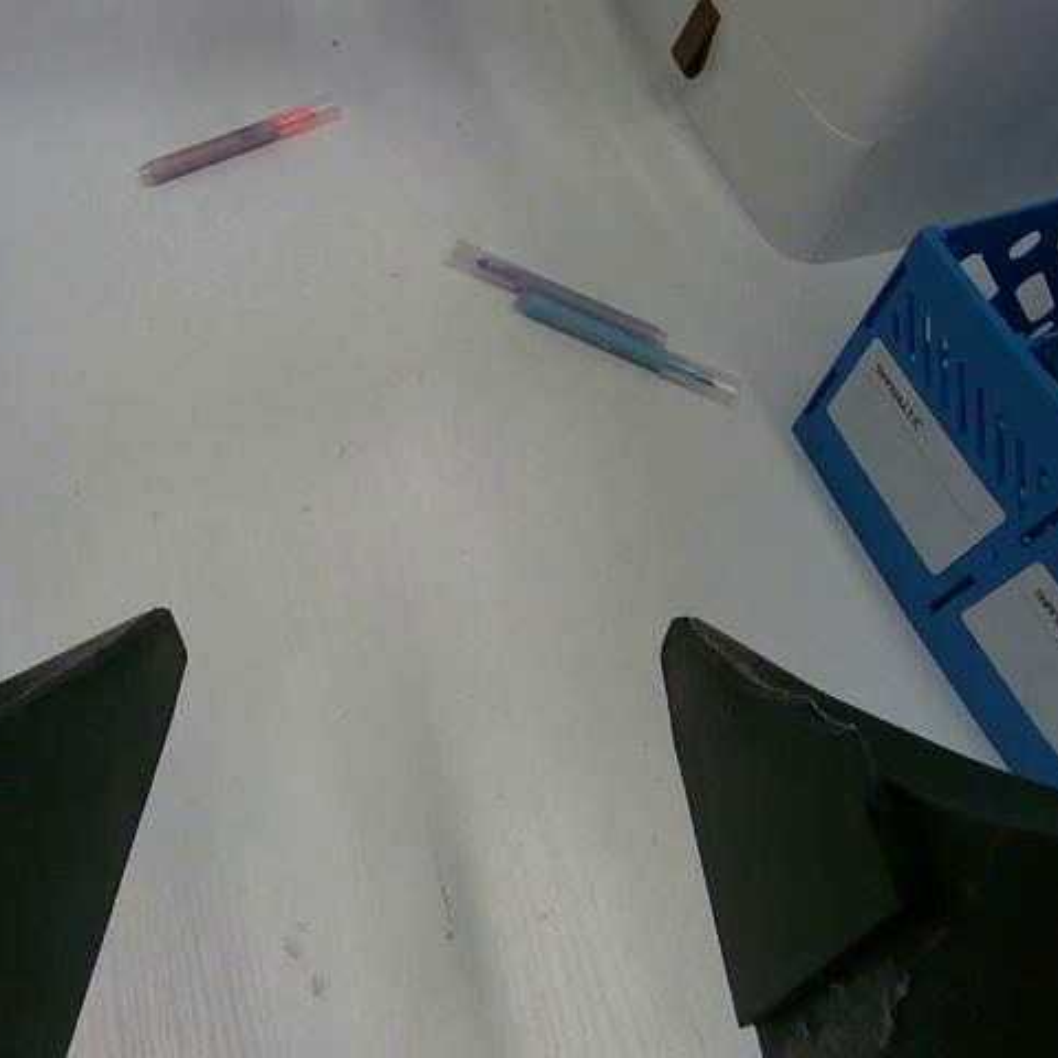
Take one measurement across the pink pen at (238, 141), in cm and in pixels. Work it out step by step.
Actual span ≈ 12.2 cm
Endpoints: (142, 177), (336, 106)
Span in pixels = sqrt((336 - 142)^2 + (177 - 106)^2) = 207 px
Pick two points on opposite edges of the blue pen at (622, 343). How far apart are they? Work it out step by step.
Actual span ≈ 11.9 cm
Endpoints: (518, 297), (737, 395)
Span in pixels = sqrt((737 - 518)^2 + (395 - 297)^2) = 240 px
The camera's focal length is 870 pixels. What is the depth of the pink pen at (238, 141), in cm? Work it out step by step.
Distance = focal length * actual span / span in pixels = 870 * 12.2 / 207 = 51.3 cm
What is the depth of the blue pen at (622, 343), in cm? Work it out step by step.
Distance = focal length * actual span / span in pixels = 870 * 11.9 / 240 = 43.1 cm
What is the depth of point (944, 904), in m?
0.067
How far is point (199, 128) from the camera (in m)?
0.496
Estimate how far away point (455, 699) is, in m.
0.347
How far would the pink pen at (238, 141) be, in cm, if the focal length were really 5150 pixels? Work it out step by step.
Distance = focal length * actual span / span in pixels = 5150 * 12.2 / 207 = 303.5 cm
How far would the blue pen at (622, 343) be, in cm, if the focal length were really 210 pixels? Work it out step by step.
Distance = focal length * actual span / span in pixels = 210 * 11.9 / 240 = 10.4 cm
